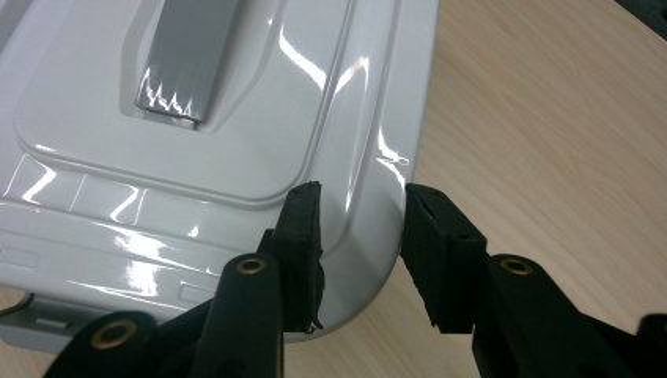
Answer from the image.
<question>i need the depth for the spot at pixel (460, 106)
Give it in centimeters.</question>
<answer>~28.2 cm</answer>
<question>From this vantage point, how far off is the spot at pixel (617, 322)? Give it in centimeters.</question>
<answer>~23.7 cm</answer>
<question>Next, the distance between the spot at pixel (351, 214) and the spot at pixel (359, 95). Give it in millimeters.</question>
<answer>~56 mm</answer>
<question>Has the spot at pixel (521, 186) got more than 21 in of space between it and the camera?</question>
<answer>no</answer>
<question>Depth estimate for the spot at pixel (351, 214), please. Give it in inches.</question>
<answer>~4.4 in</answer>
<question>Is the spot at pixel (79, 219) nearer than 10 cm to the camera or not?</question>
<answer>no</answer>
